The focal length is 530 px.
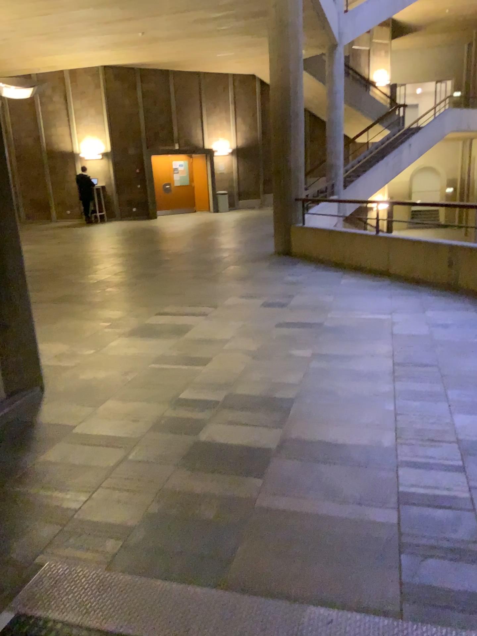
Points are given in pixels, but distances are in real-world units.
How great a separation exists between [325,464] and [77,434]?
4.62 feet

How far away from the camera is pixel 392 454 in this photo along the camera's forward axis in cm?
266

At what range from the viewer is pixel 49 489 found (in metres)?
2.48

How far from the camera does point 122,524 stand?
2.20 m

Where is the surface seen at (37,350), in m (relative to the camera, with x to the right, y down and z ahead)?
(-1.71, 0.34, 4.50)

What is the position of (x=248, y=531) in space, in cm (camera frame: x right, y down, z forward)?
(4, 89, 213)

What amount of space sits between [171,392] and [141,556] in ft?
5.14

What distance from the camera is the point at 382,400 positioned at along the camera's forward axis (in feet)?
10.8

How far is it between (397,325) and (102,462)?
298 cm

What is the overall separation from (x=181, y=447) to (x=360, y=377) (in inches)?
56.5

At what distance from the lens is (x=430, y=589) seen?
1.80 meters

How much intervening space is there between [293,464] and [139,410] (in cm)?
113

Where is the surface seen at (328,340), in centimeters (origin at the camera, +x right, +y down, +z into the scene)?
(76, 25, 441)

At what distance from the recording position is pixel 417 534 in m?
2.09

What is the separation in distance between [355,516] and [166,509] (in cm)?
81

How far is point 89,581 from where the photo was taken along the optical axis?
1888mm

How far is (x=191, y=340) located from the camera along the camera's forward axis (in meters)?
4.59

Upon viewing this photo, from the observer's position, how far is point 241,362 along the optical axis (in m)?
4.02
